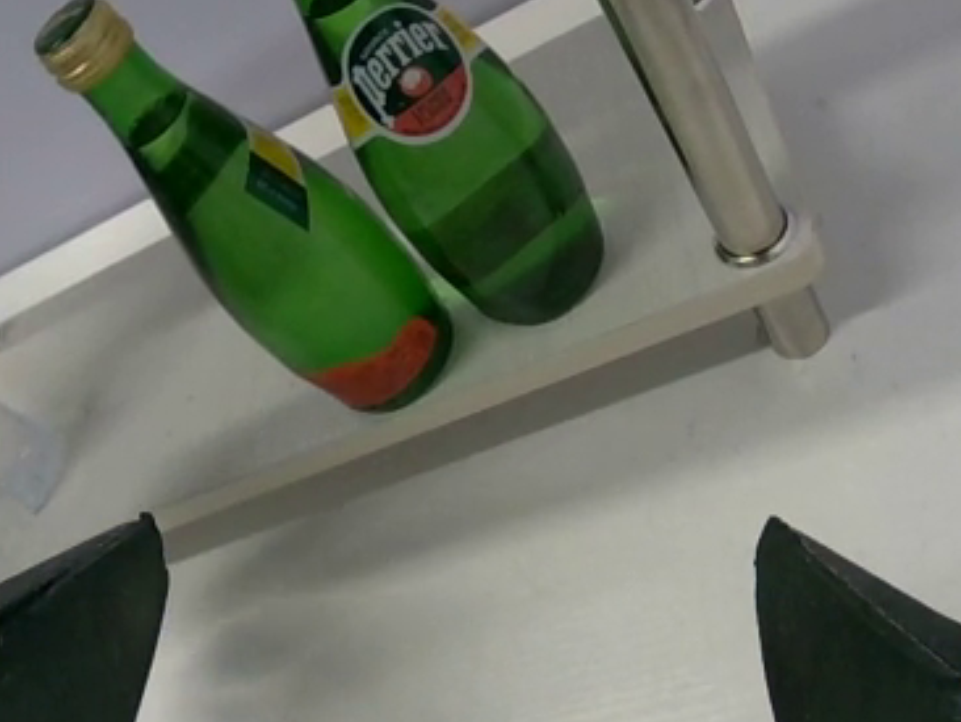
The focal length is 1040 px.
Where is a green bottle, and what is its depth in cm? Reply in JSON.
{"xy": [287, 245], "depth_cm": 35.7}
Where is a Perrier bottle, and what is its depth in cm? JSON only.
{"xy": [455, 143], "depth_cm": 33.9}
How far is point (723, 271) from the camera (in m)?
0.37
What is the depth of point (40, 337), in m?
0.61
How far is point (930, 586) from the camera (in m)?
0.34
